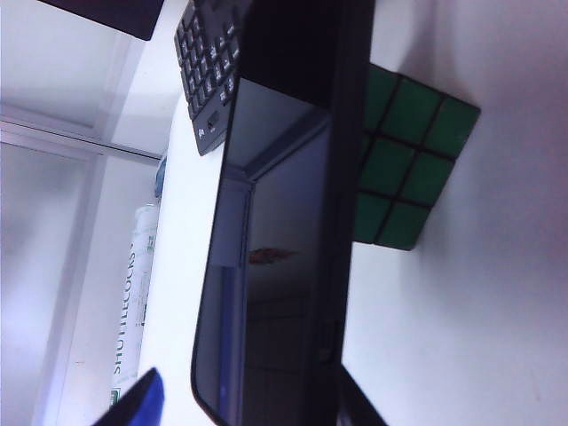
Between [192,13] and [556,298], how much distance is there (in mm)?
378

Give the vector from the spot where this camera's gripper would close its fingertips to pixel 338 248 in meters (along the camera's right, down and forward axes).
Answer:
(0.021, -0.028, 0.003)

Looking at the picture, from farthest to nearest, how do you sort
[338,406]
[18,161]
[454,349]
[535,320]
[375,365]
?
[18,161] → [375,365] → [454,349] → [535,320] → [338,406]

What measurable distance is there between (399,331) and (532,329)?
0.171 ft

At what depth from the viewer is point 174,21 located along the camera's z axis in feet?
1.600

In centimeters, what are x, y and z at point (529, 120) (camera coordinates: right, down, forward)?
(7.6, -2.9, 12.8)

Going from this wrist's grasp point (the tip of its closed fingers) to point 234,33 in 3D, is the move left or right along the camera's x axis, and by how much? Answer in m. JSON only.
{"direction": "left", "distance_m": 0.033}

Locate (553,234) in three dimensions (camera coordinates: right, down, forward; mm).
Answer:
(76, 7, 116)

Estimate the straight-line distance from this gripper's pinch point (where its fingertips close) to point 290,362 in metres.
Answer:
0.012

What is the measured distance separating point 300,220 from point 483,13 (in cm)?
10.9

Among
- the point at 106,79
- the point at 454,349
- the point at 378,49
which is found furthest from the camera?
the point at 106,79

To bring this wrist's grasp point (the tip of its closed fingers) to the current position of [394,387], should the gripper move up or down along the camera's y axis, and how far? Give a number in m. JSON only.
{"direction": "down", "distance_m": 0.031}

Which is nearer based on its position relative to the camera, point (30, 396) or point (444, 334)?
point (444, 334)

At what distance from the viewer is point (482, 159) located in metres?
0.140

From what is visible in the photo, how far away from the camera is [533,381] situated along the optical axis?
11.4cm

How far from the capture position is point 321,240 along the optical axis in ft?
0.327

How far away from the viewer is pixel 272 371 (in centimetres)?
11.0

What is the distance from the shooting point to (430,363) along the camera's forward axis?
14.4cm

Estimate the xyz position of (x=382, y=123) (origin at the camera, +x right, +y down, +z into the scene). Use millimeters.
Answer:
(30, -28, 130)

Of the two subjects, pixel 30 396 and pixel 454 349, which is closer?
pixel 454 349

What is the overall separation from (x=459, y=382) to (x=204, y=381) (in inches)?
3.46

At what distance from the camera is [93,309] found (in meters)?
0.716

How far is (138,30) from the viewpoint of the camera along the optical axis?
385 mm

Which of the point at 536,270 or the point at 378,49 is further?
the point at 378,49

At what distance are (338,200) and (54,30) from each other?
1.983ft

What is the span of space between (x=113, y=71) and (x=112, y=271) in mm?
354

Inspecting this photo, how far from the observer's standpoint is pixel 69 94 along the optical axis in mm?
680
